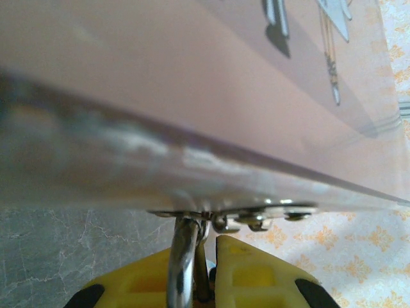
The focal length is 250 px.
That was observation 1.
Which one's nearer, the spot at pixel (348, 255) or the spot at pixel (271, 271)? It's the spot at pixel (271, 271).
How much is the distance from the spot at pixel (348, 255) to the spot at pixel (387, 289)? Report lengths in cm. About 9.6 cm, straight-line.
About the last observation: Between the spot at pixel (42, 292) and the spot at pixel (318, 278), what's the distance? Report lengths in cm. 62.7 cm or so.
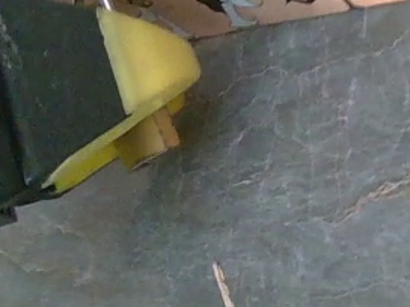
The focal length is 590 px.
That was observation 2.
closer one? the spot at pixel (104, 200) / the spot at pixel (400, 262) I'd say the spot at pixel (400, 262).
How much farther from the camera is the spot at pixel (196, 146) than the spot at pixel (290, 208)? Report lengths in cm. Close to 4.4 cm.
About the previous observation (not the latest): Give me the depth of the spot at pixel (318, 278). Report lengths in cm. Maybe 59.8 cm.
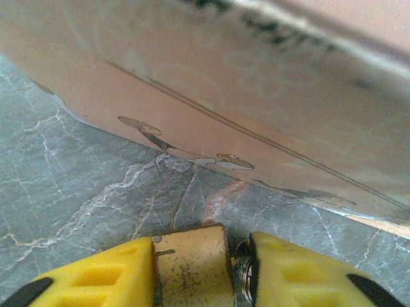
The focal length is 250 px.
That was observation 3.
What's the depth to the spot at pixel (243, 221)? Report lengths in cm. 10.3 cm, roughly.
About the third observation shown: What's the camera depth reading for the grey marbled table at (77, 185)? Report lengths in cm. 9.6 cm, roughly.
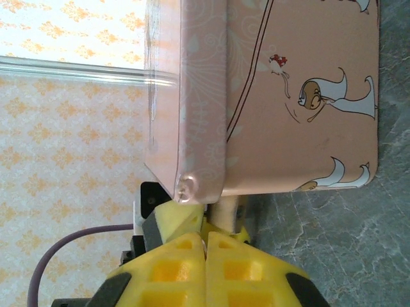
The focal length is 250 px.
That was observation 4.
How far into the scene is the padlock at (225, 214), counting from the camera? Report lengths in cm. 17.8 cm from the camera.
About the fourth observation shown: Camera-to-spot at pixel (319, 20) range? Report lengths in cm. It's roughly 9.9 cm from the lens.
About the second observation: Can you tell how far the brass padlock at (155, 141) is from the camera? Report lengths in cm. About 22.3 cm from the camera.
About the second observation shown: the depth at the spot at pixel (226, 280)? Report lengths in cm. 20.3 cm, roughly.
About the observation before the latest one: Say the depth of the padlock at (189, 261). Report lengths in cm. 8.3 cm from the camera.
